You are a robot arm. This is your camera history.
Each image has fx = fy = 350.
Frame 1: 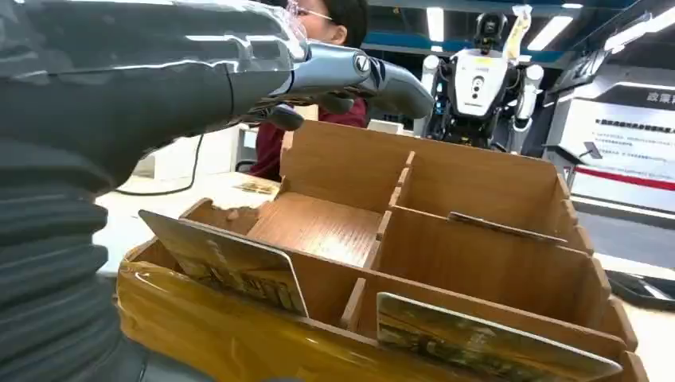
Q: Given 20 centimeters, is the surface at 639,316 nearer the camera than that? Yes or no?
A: No.
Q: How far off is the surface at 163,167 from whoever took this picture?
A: 62.8 centimeters.
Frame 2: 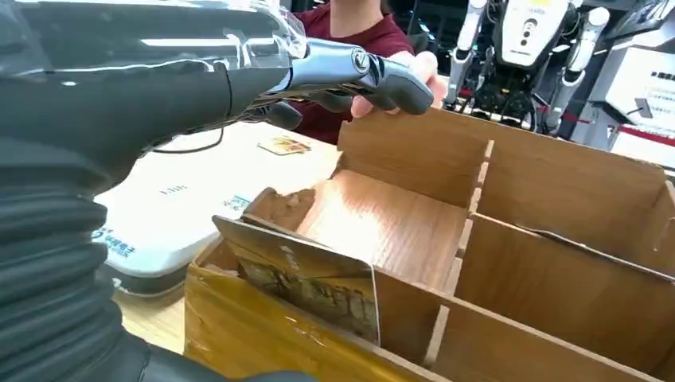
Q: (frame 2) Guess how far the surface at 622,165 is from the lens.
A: 21.8 centimeters.
